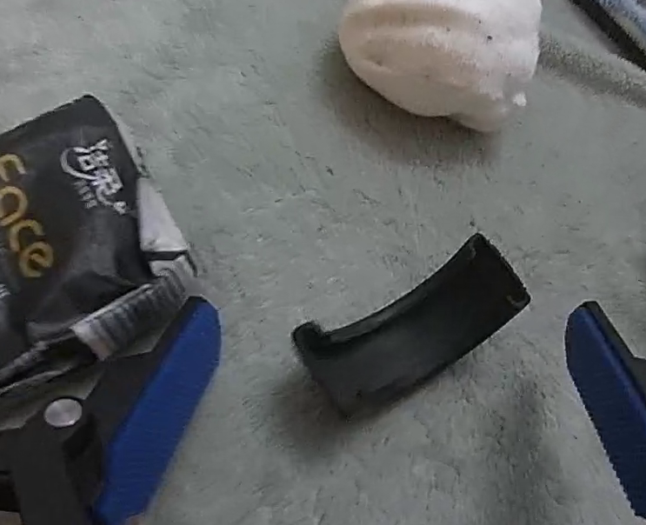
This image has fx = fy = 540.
Query: Where along the depth axis is the surface at <492, 386>, counting from the camera in inches?
Result: 5.0
Query: Where along the depth axis is the surface at <151, 422>, counting from the camera in inches?
Result: 3.5
Query: Where along the depth axis is the surface at <158, 367>, counting from the camera in inches?
Result: 3.7
Query: Where along the depth axis is the surface at <430, 0>, counting from the camera in inches?
Result: 5.4
Query: Where along the depth axis is the surface at <526, 109>, counting from the camera in inches?
Result: 7.3
Query: Where along the depth axis is the surface at <542, 473>, counting from the camera in inches?
Result: 4.6
